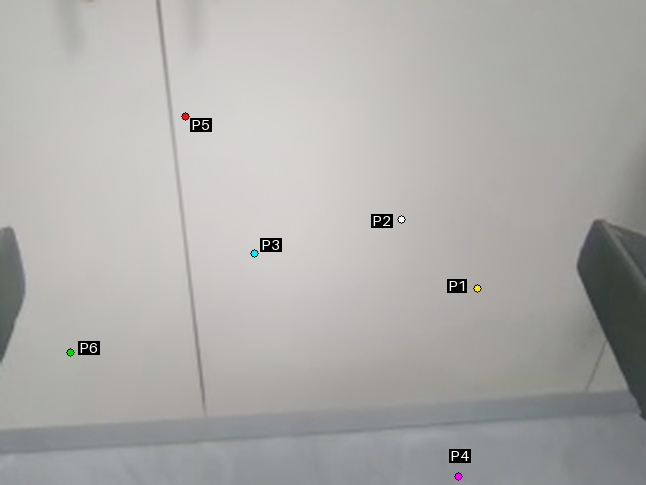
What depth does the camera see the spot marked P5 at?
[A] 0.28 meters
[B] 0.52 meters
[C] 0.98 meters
B
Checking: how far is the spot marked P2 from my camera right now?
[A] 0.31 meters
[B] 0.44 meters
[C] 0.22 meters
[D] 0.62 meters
D
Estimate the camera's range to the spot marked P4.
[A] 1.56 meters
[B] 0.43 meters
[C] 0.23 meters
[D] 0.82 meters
D
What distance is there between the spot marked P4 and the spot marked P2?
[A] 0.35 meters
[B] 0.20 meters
A
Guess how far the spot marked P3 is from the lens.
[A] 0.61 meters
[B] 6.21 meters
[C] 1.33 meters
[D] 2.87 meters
A
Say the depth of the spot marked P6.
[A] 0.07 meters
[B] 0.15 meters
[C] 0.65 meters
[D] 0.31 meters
C
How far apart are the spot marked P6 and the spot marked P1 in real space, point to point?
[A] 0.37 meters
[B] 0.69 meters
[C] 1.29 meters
A
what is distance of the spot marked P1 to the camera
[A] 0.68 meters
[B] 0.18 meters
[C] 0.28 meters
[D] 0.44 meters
A
